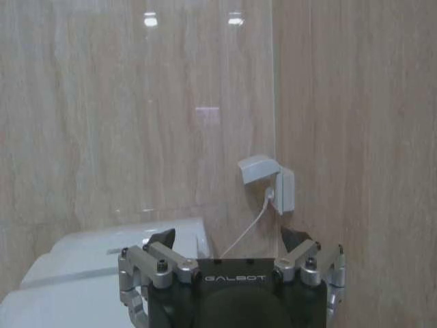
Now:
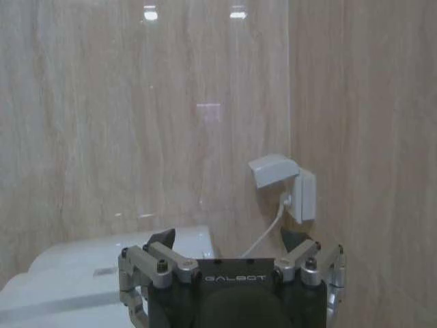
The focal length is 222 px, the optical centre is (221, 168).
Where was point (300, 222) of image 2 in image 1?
[281, 213]
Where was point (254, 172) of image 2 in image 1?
[242, 170]
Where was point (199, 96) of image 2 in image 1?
[194, 104]
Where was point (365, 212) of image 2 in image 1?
[329, 201]
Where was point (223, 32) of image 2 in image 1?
[215, 48]
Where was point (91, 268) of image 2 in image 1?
[104, 248]
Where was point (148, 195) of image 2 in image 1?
[150, 192]
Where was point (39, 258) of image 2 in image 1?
[58, 244]
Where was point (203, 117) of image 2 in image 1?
[198, 122]
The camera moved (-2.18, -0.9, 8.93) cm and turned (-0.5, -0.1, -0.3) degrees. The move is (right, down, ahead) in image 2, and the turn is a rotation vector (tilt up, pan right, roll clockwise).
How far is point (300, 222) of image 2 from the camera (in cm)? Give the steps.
Same point in image 1: (281, 213)
Lens distortion: small, but non-square pixels can throw off triangulation
Depth by eye ≈ 57.6 cm
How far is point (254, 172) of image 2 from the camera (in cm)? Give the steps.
Same point in image 1: (242, 170)
Lens distortion: small
Corrected for the turn = (242, 170) rotated by (0.5, 0.1, 0.3) degrees = (242, 168)
Shift in x = 242 - 254 = -12 px
Pixels from centre = 242 - 221 = 21 px
Depth = (focal length × move right - pixels from centre × move ahead) / shift = (222 × (-2.18) - 21 × 8.93) / (-12) = (-483.96 - 187.53) / (-12) = -671.49 / (-12) = 56.0 cm
